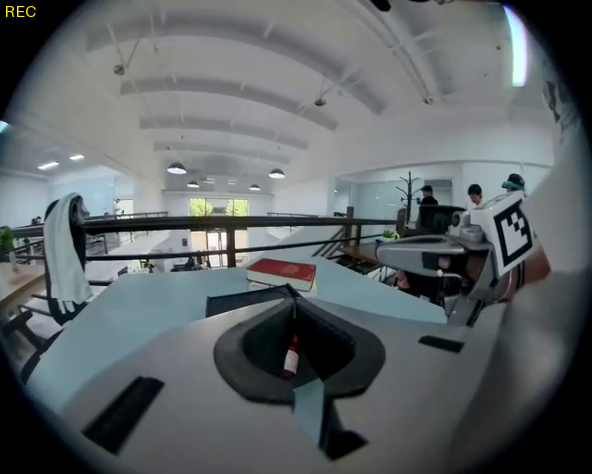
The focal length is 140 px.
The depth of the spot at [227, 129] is 3.49 meters.
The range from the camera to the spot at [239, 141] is 4.30 meters.
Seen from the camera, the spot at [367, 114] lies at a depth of 2.76 meters.
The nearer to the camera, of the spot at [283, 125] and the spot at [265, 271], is the spot at [265, 271].
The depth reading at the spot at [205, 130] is 3.36 meters.
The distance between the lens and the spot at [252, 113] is 3.09 meters.
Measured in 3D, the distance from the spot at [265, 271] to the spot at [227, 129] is 4.90 meters.
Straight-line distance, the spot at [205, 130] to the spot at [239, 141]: 1.24 meters.
